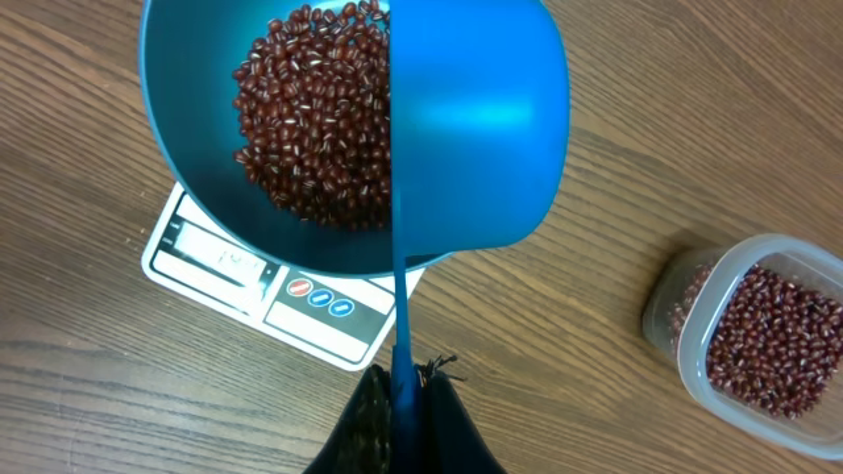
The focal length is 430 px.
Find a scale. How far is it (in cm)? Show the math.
Position in the image: (326, 314)
Edges: (154, 228), (387, 332)
Apparent size = sqrt((387 - 154)**2 + (332 - 228)**2) = 255 px
Physical size ~ 15.3 cm
Depth = focal length * physical size / apparent size = 430 * 15.3 / 255 = 25.8 cm
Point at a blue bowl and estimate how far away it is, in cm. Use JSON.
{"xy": [198, 33], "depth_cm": 18.7}
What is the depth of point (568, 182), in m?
0.301
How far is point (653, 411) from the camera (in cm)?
33.6
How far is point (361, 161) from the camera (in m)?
0.215
